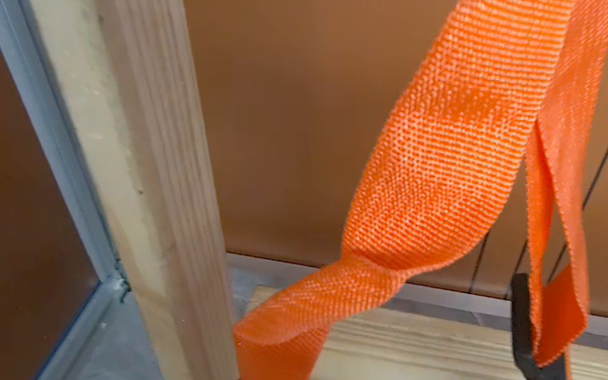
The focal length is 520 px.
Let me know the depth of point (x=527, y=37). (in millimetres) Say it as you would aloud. one hundred one millimetres
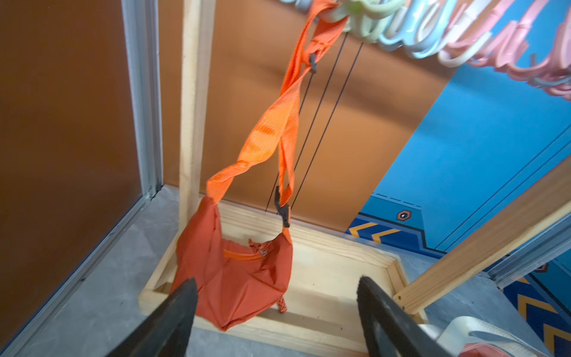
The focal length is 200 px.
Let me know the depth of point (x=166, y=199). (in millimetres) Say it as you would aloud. five hundred thirty millimetres
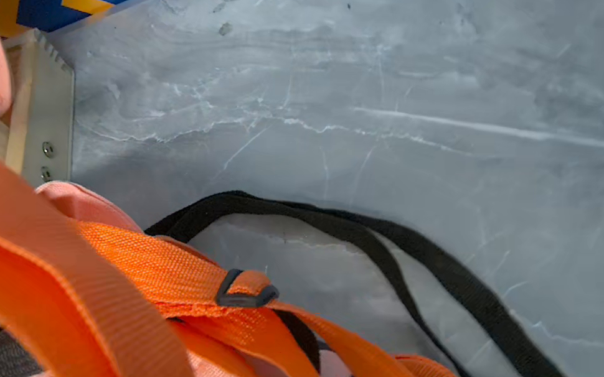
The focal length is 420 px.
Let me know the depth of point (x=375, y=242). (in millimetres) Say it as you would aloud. two hundred fifty-two millimetres
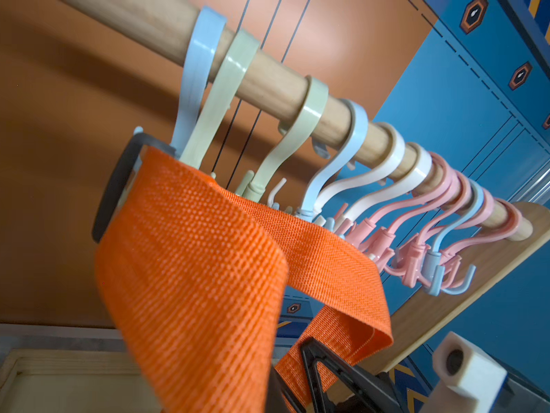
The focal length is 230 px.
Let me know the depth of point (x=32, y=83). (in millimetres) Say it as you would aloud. two hundred forty-one millimetres
